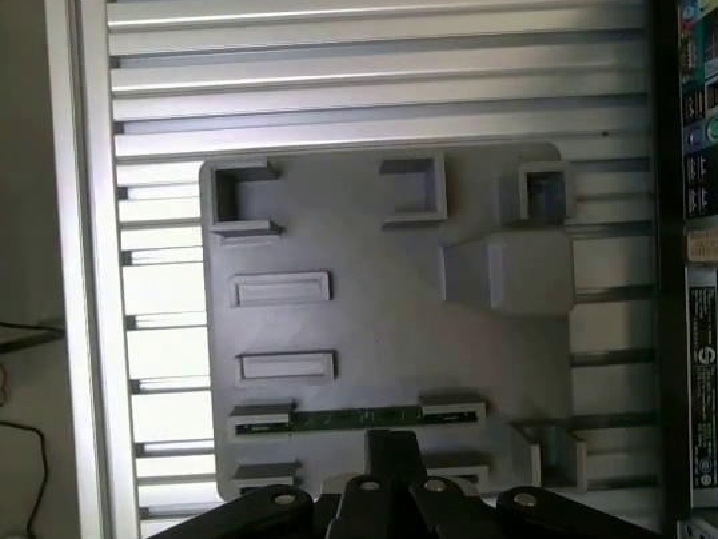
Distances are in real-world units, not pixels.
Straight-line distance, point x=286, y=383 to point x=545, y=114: 22.5 centimeters.
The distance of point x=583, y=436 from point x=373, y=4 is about 29.6 centimeters.
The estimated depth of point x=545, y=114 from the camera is 32.3 centimeters.
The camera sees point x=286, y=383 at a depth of 30.6 centimeters.
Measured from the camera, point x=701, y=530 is 29.6 centimeters away.
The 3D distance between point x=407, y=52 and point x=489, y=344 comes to 18.4 centimeters.
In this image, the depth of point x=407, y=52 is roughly 32.3 centimeters.
